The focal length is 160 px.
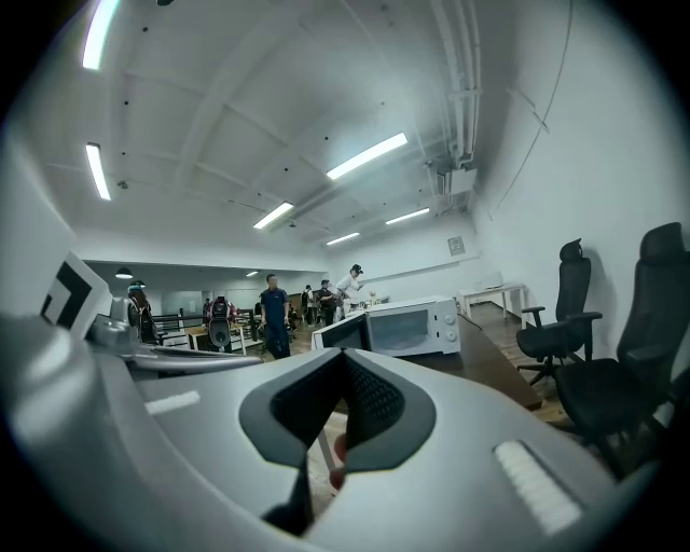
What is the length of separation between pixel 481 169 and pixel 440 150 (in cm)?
96.3

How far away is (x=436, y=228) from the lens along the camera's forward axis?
15.744 ft

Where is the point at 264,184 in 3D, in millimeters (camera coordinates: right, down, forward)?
(-1840, -1932, 3240)

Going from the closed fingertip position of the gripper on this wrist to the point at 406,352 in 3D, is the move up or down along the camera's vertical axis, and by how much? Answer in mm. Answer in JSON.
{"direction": "down", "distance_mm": 355}

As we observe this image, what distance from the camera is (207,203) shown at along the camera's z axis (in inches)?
132.27

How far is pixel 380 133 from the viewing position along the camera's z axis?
2.349m

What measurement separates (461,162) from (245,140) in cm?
370.1

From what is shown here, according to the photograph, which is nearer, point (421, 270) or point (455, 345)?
point (455, 345)

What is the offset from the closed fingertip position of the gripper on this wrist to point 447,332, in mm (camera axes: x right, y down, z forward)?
(468, 230, 536)

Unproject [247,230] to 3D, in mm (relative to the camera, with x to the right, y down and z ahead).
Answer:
(-2903, -1176, 4328)

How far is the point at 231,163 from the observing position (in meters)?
2.427

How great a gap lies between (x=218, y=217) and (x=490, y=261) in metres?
7.283

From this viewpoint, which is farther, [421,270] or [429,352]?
[421,270]

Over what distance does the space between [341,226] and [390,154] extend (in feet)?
10.091

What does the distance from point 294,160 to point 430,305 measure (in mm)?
3397

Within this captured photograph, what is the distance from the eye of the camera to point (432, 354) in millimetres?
691

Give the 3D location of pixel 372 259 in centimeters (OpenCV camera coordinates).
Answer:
(94.7, -38.3, 575.1)

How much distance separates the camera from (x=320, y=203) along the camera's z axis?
403.9cm

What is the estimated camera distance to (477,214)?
142.83 inches

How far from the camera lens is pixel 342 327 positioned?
1.976 feet

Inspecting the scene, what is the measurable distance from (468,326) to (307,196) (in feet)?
13.849

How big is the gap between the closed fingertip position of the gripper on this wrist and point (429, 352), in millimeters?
793

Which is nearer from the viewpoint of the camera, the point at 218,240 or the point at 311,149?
the point at 311,149

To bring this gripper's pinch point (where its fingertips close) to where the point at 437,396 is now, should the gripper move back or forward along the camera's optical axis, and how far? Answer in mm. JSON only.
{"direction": "back", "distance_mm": 55}

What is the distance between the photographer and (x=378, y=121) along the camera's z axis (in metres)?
2.114

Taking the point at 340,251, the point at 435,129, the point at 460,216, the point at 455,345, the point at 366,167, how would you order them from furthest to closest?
the point at 340,251, the point at 460,216, the point at 366,167, the point at 435,129, the point at 455,345

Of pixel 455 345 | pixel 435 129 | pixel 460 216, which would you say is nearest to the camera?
pixel 455 345
